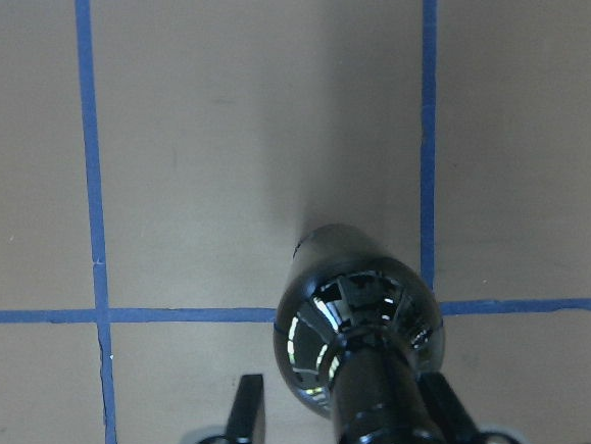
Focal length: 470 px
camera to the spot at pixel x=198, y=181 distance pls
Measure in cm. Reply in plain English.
The spot at pixel x=198, y=181 lies at roughly 34.3 cm from the camera.

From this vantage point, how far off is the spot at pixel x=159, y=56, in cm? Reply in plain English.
The depth of the spot at pixel x=159, y=56 is 33.3 cm.

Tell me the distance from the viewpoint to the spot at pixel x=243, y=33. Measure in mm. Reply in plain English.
The spot at pixel x=243, y=33 is at a depth of 331 mm.

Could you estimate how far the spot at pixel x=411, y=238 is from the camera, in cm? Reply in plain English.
In camera coordinates, the spot at pixel x=411, y=238 has a depth of 34.5 cm.

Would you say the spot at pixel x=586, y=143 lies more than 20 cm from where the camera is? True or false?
true

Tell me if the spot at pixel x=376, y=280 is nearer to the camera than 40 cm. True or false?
true

